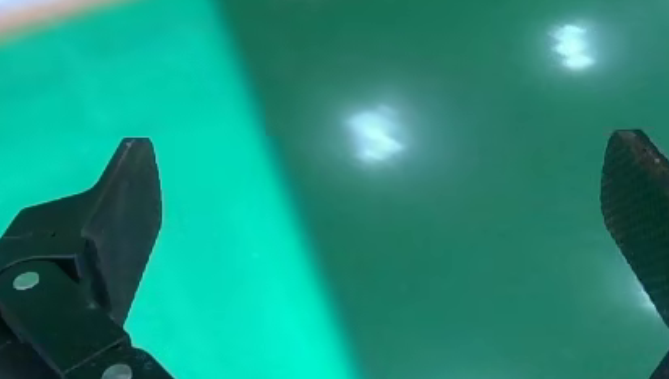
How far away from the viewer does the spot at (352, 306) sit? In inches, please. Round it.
Approximately 20 in.
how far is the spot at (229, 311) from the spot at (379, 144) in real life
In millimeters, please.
Approximately 158 mm.
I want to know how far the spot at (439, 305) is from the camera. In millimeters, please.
Approximately 539 mm.
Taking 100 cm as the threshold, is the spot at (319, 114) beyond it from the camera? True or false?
False.
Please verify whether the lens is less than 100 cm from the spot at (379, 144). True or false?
True.
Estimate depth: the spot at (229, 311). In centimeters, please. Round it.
Approximately 46 cm.
